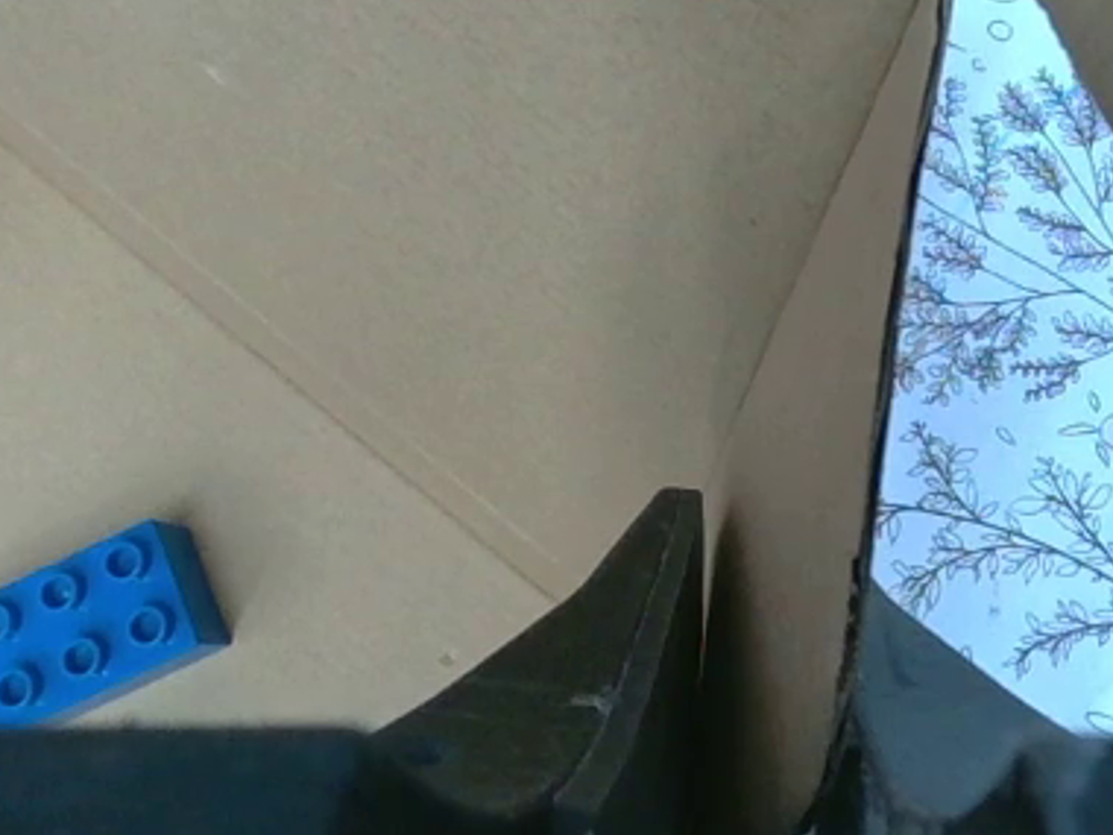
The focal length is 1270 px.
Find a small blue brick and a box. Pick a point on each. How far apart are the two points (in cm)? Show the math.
Small blue brick: at (95, 625), depth ~ 28.8 cm
Box: at (352, 238), depth ~ 19.3 cm
Offset in the image plane ~ 11.8 cm
Depth offset = 28.8 - 19.3 = 9.5 cm
Total distance = sqrt(offset in the image plane**2 + depth offset**2) = sqrt(11.8**2 + 9.5**2) = 15.1 cm
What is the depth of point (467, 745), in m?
0.076
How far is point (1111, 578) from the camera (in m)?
0.306
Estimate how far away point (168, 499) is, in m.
0.313
